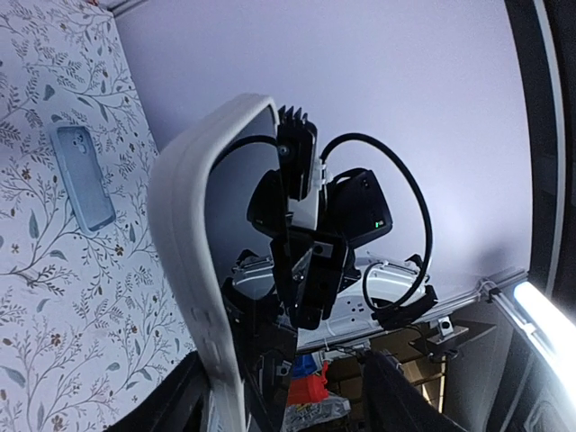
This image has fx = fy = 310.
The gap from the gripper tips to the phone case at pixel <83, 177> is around 388 millimeters.
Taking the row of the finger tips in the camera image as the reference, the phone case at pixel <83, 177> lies above it.
